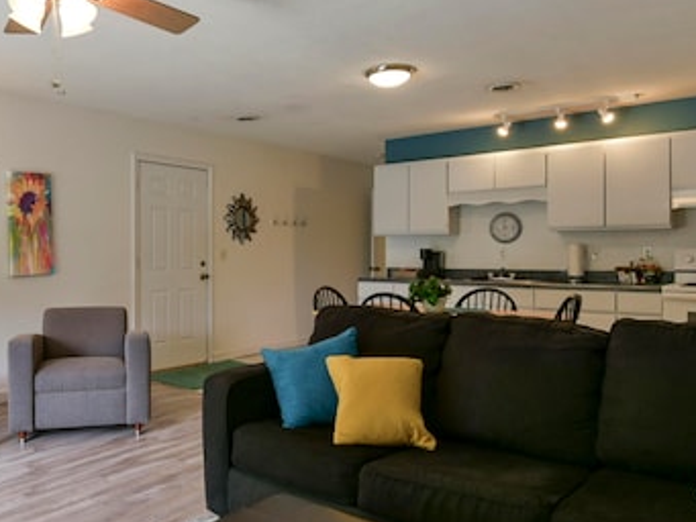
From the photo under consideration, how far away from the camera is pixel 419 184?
6612 mm

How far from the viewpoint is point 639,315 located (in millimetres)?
5367

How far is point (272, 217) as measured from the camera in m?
6.97

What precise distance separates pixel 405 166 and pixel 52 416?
441 centimetres

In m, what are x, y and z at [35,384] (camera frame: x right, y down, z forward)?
(-1.92, 0.76, 3.51)

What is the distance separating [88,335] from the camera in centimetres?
406

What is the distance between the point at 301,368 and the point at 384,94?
296cm

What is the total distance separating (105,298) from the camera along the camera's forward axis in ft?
16.7

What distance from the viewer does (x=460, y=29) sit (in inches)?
140

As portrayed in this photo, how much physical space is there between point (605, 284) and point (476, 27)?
2.99m

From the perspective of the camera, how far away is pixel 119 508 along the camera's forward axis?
2677 mm

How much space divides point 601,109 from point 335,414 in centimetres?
414

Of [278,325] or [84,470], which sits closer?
[84,470]

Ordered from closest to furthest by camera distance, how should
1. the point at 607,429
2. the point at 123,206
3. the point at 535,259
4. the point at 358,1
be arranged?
the point at 607,429, the point at 358,1, the point at 123,206, the point at 535,259

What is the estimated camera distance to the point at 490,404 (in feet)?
7.96

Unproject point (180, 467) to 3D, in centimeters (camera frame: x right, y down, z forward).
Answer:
(-92, 114, 324)

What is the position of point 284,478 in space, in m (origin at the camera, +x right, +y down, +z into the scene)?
(-0.25, 0.82, 2.28)

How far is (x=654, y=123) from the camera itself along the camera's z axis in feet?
18.5

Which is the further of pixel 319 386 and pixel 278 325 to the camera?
pixel 278 325

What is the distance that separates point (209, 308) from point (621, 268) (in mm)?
3806

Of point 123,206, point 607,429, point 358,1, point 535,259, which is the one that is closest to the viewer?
point 607,429

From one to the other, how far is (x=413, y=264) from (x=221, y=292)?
85.6 inches

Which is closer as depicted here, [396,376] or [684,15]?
[396,376]
